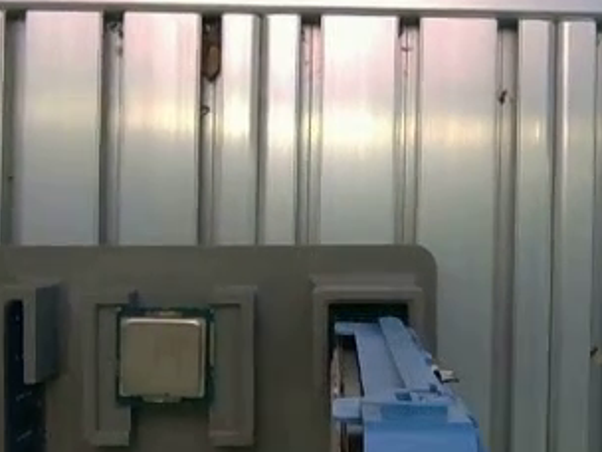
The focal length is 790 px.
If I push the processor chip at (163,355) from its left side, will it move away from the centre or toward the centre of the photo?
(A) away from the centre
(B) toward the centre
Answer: B
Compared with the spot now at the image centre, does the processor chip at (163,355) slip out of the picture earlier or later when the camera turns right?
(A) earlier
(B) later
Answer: A
